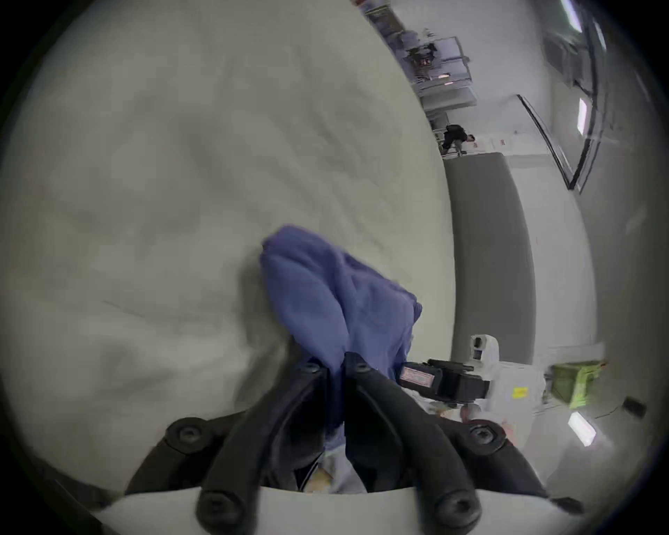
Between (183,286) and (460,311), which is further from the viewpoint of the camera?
(460,311)

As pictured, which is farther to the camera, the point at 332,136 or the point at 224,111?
the point at 332,136

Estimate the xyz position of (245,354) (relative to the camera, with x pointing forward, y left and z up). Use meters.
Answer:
(0.105, 0.054, -0.052)

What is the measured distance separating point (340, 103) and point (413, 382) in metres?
0.37

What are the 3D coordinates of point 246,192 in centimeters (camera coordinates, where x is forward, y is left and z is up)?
(10.8, 5.4, 4.6)

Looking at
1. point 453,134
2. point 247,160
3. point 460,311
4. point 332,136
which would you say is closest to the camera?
point 247,160

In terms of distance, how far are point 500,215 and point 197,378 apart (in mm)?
1404

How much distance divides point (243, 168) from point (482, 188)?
1448mm

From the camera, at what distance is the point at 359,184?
0.22 meters

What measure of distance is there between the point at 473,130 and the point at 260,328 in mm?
8967

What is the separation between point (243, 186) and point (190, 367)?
109 mm

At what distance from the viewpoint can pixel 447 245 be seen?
0.82 m

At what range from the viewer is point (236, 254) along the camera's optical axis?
0.10 metres

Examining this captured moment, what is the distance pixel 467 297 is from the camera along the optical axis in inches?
36.57

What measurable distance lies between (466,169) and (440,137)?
14.587 feet

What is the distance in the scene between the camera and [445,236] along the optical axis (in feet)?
2.60

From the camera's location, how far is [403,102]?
1.536 feet

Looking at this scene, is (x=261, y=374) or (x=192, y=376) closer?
(x=192, y=376)

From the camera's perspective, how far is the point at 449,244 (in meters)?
0.90

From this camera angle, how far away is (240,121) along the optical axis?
0.333ft

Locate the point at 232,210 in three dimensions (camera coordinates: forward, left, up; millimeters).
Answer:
(100, 58, 33)

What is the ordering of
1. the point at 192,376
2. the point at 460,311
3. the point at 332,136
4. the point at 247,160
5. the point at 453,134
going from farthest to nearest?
1. the point at 453,134
2. the point at 460,311
3. the point at 332,136
4. the point at 247,160
5. the point at 192,376

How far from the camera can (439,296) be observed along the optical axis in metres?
0.60
